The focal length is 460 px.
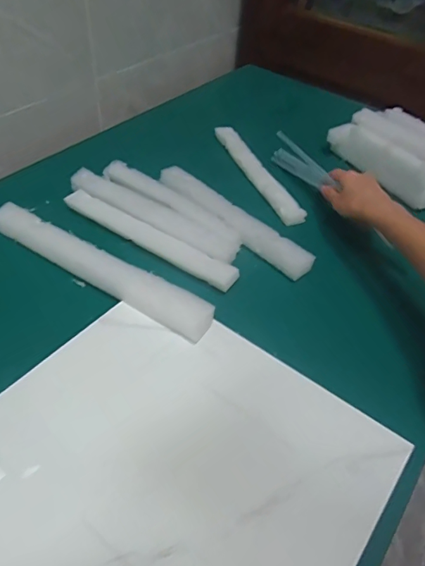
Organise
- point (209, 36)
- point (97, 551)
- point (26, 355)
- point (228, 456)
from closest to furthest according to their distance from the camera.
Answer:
1. point (97, 551)
2. point (228, 456)
3. point (26, 355)
4. point (209, 36)

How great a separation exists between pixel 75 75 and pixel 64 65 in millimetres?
25

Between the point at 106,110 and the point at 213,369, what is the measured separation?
55.7 cm

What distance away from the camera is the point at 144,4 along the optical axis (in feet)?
2.491

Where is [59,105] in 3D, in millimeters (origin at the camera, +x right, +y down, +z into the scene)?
(-233, -270, 706)

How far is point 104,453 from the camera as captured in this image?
35.9cm

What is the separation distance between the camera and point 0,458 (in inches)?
13.74

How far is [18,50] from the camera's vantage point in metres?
0.624

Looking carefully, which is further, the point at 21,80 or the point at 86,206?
the point at 21,80

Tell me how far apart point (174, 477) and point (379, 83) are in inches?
32.48

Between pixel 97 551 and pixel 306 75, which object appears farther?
pixel 306 75

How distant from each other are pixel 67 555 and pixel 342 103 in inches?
32.56

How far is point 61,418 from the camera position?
0.375m

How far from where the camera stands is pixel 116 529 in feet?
1.041

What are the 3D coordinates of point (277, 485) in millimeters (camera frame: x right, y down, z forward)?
(50, 155, 344)

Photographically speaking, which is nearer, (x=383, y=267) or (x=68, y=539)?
(x=68, y=539)

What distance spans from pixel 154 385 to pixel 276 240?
0.752ft

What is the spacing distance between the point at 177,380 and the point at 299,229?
10.69 inches

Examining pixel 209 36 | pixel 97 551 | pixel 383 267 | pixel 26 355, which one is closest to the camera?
pixel 97 551

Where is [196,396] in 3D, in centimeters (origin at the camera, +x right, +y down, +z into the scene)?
(-1.4, 10.1, 40.0)

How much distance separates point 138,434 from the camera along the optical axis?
1.225ft

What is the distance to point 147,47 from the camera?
0.807 meters

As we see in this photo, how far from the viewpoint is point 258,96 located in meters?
0.846
